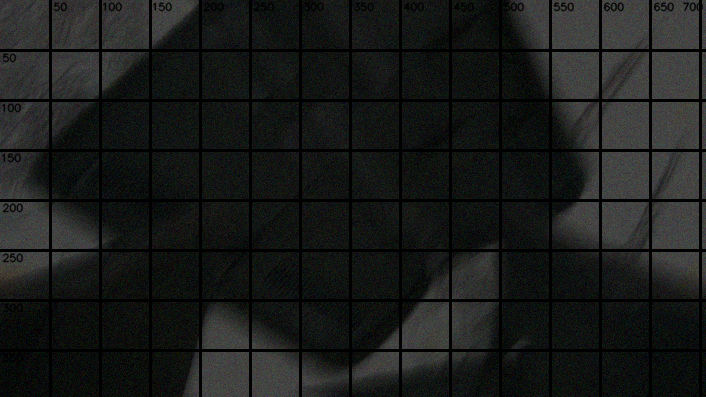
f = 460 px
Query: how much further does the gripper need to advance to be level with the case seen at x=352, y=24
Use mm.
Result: approx. 89 mm
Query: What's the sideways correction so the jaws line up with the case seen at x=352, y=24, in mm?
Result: left 5 mm
